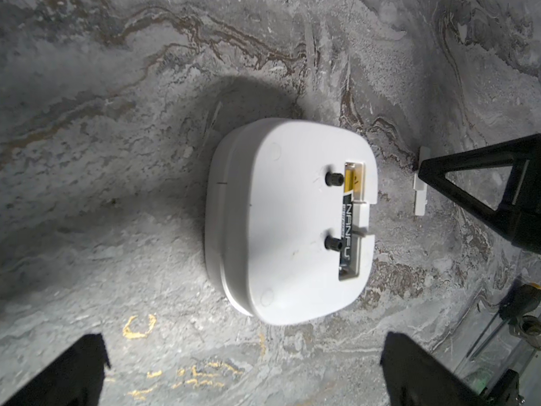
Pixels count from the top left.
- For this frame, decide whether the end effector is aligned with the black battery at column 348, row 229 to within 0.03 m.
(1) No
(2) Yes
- (1)
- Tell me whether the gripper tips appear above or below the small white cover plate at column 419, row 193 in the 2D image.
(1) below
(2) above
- (1)
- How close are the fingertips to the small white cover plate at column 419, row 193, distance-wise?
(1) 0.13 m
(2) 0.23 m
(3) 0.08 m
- (2)
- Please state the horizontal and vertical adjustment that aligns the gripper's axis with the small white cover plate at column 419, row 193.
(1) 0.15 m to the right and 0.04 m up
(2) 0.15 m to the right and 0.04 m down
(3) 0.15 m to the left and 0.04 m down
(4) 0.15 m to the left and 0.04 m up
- (2)
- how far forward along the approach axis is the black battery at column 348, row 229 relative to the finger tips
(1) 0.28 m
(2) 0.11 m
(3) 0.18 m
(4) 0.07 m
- (4)
